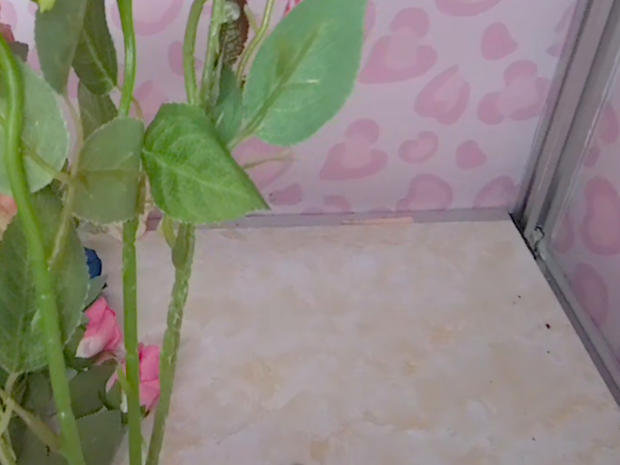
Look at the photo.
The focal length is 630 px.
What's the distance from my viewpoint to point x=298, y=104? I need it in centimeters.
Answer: 19.8
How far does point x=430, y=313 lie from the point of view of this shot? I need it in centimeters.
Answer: 65.7
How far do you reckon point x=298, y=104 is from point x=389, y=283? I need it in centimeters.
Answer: 49.4
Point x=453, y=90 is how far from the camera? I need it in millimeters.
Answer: 689
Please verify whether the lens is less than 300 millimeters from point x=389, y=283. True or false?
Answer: false
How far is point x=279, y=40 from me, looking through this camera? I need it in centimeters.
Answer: 20.0
